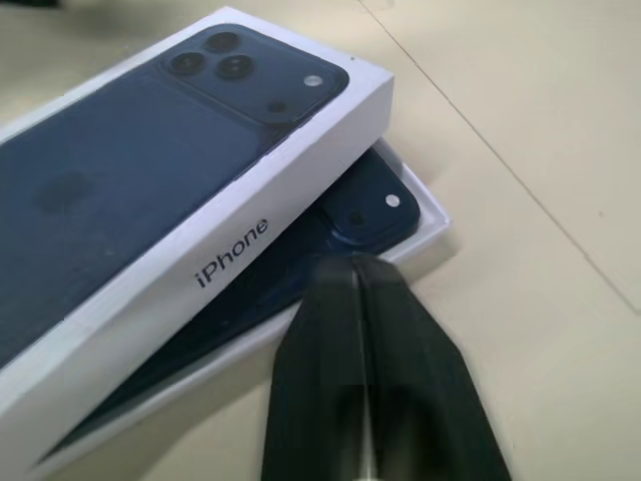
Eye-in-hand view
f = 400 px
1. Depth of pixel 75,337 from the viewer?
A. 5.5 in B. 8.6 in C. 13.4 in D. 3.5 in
D
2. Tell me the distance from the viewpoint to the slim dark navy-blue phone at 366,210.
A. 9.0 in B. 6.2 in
B
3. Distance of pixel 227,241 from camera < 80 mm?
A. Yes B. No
B
